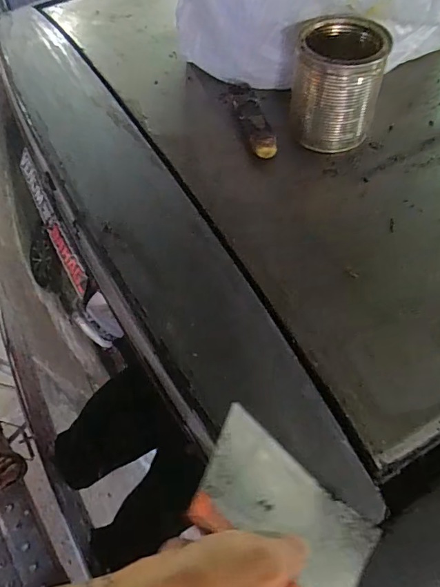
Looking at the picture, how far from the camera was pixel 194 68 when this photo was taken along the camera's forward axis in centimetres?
64.1

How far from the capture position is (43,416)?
1345 mm

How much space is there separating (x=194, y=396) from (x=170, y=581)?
0.17 metres

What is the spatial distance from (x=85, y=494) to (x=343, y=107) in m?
0.91

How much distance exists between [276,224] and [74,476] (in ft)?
2.63

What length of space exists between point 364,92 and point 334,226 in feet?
0.47

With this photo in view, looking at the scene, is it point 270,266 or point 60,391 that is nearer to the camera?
point 270,266

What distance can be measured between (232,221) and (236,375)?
0.585 feet

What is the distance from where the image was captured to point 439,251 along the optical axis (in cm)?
45.8

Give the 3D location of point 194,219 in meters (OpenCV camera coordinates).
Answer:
(-0.029, -0.084, 0.495)

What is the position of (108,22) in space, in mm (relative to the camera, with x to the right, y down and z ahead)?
(-200, -487, 787)

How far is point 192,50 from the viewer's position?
639mm

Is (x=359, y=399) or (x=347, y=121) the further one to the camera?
(x=347, y=121)

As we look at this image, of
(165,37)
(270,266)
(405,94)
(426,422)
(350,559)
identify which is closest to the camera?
(350,559)

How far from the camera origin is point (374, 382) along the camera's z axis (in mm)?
397

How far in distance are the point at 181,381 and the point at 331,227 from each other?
0.769ft

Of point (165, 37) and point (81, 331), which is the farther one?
point (81, 331)

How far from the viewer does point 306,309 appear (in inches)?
17.06

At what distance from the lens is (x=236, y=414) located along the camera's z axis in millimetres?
344

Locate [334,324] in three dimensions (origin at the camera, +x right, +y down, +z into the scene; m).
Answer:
(0.112, 0.030, 0.425)

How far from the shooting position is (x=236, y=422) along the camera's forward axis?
339 mm

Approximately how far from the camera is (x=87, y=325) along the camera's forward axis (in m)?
1.31

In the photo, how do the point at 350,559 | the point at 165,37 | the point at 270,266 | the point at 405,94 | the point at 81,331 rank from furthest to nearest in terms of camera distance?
the point at 81,331 > the point at 165,37 > the point at 405,94 > the point at 270,266 > the point at 350,559
